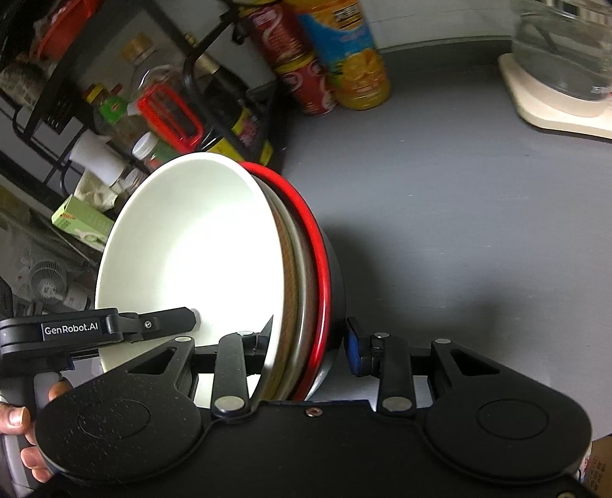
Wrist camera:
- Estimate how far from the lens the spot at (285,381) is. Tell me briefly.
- Its depth is about 10.0 cm.
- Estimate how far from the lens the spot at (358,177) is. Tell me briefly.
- Its depth is about 29.2 cm.
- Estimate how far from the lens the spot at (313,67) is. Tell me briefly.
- Its depth is about 31.5 cm.
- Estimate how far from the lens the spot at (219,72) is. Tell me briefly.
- Its depth is about 30.3 cm.
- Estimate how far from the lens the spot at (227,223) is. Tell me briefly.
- Its depth is about 18.7 cm.
